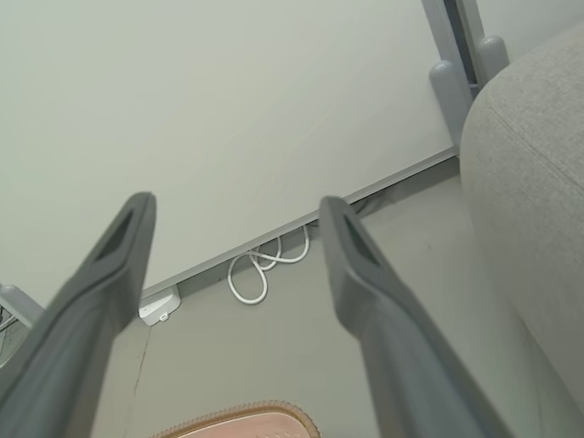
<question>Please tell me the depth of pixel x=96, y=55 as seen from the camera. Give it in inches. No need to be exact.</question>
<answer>23 in</answer>
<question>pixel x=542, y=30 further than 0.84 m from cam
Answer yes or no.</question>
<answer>no</answer>
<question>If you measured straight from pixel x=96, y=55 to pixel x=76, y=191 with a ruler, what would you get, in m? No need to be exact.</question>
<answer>0.26 m</answer>
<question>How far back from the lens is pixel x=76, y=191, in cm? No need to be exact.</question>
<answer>72 cm</answer>
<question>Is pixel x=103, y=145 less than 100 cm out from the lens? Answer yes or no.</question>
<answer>yes</answer>
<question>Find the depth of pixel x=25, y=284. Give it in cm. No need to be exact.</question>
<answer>84 cm</answer>
